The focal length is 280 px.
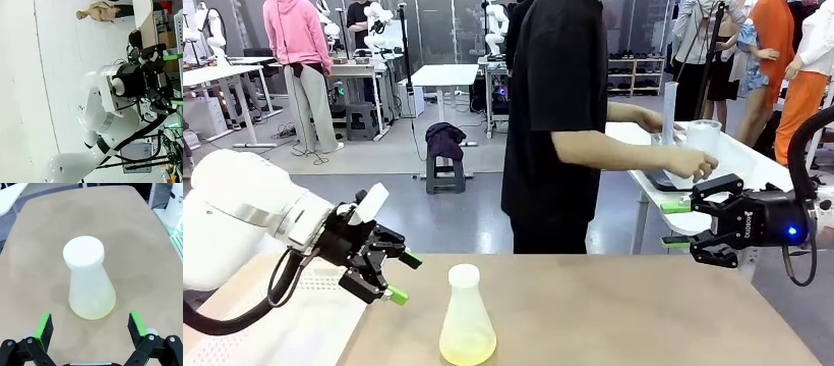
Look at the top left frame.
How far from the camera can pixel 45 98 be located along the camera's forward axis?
15.029 ft

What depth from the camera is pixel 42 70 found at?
14.829ft

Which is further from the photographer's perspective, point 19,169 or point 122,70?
point 19,169

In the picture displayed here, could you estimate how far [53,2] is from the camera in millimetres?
4369

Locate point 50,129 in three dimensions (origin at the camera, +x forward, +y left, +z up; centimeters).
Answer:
(464.8, 69.3, -62.8)

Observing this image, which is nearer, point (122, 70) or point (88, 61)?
point (122, 70)

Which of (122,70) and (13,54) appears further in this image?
(13,54)

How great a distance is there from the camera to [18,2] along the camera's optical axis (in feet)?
14.423

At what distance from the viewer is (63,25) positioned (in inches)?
173.62

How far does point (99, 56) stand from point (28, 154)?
207.2 cm

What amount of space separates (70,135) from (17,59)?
1545 millimetres

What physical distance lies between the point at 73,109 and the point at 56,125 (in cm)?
41.8

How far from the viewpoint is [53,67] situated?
4508mm

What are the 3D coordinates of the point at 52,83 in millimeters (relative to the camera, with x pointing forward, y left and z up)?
(4550, 642, 132)

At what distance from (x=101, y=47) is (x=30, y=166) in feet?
7.818

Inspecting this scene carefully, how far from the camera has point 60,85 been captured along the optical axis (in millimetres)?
4544

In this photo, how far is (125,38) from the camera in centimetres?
439.9

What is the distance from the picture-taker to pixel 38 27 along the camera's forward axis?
14.541 ft

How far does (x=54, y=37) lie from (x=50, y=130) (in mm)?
1538

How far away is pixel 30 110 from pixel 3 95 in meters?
0.539

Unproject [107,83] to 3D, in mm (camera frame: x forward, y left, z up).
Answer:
(589, -33, 18)
